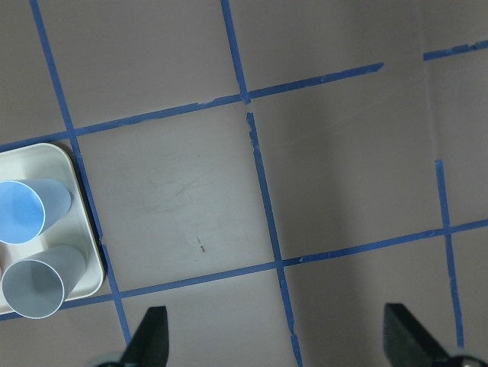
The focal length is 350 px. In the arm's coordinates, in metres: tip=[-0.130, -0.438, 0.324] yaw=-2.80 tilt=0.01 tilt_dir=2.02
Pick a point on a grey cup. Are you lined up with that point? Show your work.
Grey cup: at (39, 283)
Going straight down, the gripper lands at: (256, 197)
Error right in the image: about -0.295 m
Error up in the image: about -0.104 m
Image right, in the arm's axes = (cos(yaw), sin(yaw)) = (cos(-2.80), sin(-2.80)) = (-0.942, -0.335)
Image up, in the arm's axes = (-sin(yaw), cos(yaw)) = (0.335, -0.942)
Move = error right * image right + error up * image up = -0.295 * (-0.942, -0.335) + (-0.104) * (0.335, -0.942) = (0.243, 0.197) m
New position = tip + move = (-0.130, -0.438) + (0.243, 0.197) = (0.113, -0.241) m
Distance to move = sqrt(0.243^2 + 0.197^2) = 0.313 m
Lined up (within 0.02 m)? 0.313 >= 0.02, so no
